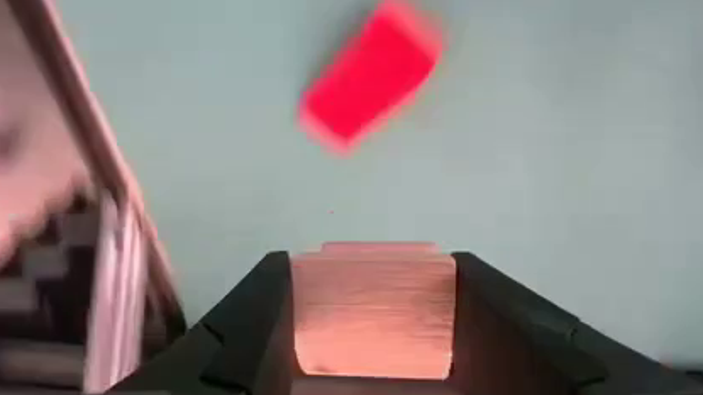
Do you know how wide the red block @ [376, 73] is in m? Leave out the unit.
0.033

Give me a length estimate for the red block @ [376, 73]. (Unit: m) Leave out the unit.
0.069

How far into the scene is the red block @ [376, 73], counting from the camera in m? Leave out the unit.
0.220

